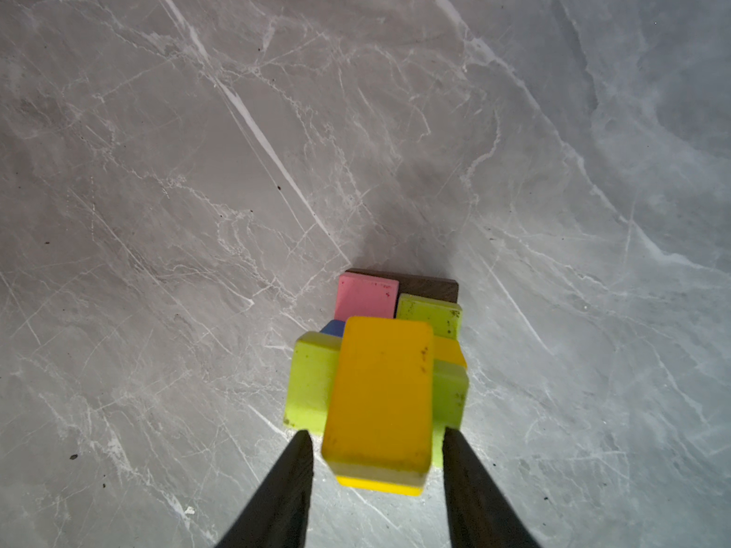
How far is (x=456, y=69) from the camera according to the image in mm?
174

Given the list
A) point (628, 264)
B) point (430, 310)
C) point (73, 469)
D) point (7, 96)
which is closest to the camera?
point (430, 310)

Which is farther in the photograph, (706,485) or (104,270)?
(104,270)

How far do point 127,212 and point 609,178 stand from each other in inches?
11.76

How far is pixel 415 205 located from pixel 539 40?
0.11 m

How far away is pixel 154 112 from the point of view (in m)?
0.21

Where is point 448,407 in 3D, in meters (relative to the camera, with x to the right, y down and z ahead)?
(0.027, 0.040, 0.102)

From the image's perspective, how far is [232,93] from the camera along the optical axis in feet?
0.65

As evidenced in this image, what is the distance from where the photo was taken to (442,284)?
0.16 m

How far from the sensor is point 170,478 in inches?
9.24

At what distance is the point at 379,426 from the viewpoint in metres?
0.08

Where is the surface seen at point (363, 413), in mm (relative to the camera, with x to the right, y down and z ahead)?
(0, 35, 86)

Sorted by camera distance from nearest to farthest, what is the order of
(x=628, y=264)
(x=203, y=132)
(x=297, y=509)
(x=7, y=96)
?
(x=297, y=509) < (x=628, y=264) < (x=203, y=132) < (x=7, y=96)

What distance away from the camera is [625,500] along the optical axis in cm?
18.3

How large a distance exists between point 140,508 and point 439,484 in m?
0.22

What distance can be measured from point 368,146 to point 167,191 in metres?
0.14

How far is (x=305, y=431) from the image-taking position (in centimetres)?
9.2

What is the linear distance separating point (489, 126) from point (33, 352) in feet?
1.14

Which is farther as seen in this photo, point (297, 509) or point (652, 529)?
point (652, 529)

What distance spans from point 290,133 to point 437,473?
0.721ft

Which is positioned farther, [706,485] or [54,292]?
[54,292]

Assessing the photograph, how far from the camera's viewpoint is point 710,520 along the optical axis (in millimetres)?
177

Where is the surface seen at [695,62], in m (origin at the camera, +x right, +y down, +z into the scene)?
(0.172, -0.103, 0.154)
